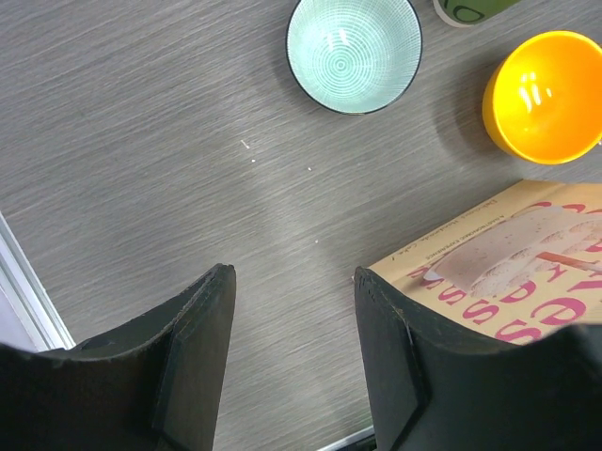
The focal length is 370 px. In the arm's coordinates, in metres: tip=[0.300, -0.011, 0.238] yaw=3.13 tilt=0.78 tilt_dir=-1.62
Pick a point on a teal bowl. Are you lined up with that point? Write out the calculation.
Teal bowl: at (354, 51)
Spot straight below the gripper: (286, 224)
Offset right in the picture ≈ 0.063 m
Offset up in the picture ≈ 0.165 m
Picture right, in the arm's axes = (cos(yaw), sin(yaw)) = (cos(3.13), sin(3.13)) = (-1.000, 0.012)
Picture up, in the arm's axes = (-sin(yaw), cos(yaw)) = (-0.012, -1.000)
Move = offset right × picture right + offset up × picture up = 0.063 × (-1.000, 0.012) + 0.165 × (-0.012, -1.000) = (-0.065, -0.164) m
New position = tip + move = (0.300, -0.011) + (-0.065, -0.164) = (0.235, -0.175) m
Length of the move = √((-0.065)² + (-0.164)²) = 0.176 m
Lined up (within 0.02 m)? 0.176 ≥ 0.02, so no
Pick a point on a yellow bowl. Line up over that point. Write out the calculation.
Yellow bowl: at (542, 101)
Spot straight below the gripper: (286, 224)
Offset right in the picture ≈ 0.245 m
Offset up in the picture ≈ 0.121 m
Picture right, in the arm's axes = (cos(yaw), sin(yaw)) = (cos(3.13), sin(3.13)) = (-1.000, 0.012)
Picture up, in the arm's axes = (-sin(yaw), cos(yaw)) = (-0.012, -1.000)
Move = offset right × picture right + offset up × picture up = 0.245 × (-1.000, 0.012) + 0.121 × (-0.012, -1.000) = (-0.246, -0.118) m
New position = tip + move = (0.300, -0.011) + (-0.246, -0.118) = (0.054, -0.129) m
Length of the move = √((-0.246)² + (-0.118)²) = 0.273 m
Lined up before the move (within 0.02 m)? 0.273 ≥ 0.02, so no
